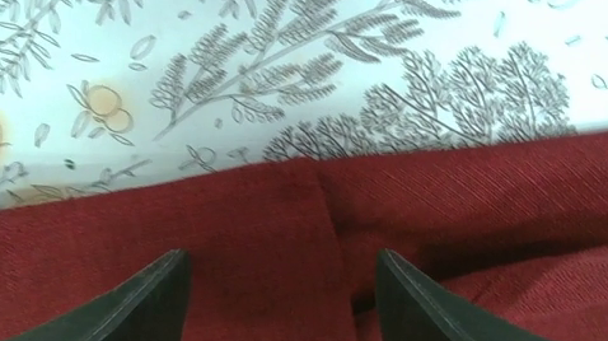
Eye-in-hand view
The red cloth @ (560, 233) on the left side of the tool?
No

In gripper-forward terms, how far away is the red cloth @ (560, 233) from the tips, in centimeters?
Approx. 2.2 centimeters.

